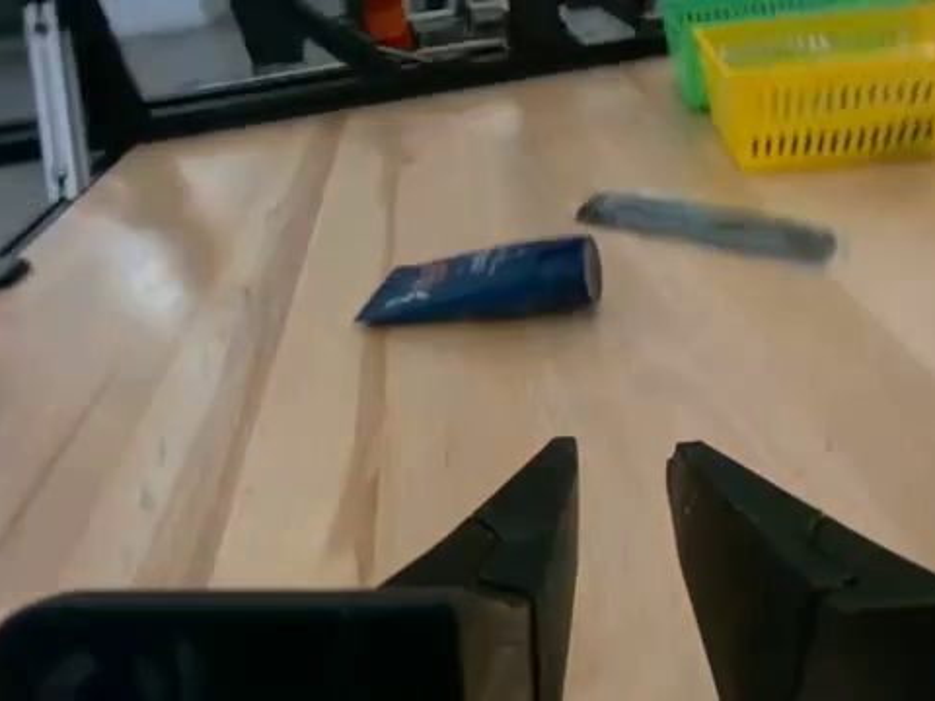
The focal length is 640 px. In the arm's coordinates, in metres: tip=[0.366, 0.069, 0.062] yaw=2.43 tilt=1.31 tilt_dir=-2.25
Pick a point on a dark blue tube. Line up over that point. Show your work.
Dark blue tube: at (528, 279)
Spot straight below the gripper: (641, 671)
Error right in the picture ≈ -0.028 m
Error up in the picture ≈ 0.145 m
Picture right, in the arm's axes = (cos(yaw), sin(yaw)) = (cos(2.43), sin(2.43)) = (-0.757, 0.653)
Picture up, in the arm's axes = (-sin(yaw), cos(yaw)) = (-0.653, -0.757)
Move = error right * picture right + error up * picture up = -0.028 * (-0.757, 0.653) + 0.145 * (-0.653, -0.757) = (-0.073, -0.128) m
Goal = tip + move = (0.366, 0.069) + (-0.073, -0.128) = (0.293, -0.059) m
Distance to move = sqrt((-0.073)^2 + (-0.128)^2) = 0.147 m
Already lined up (within 0.02 m)? 0.147 >= 0.02, so no
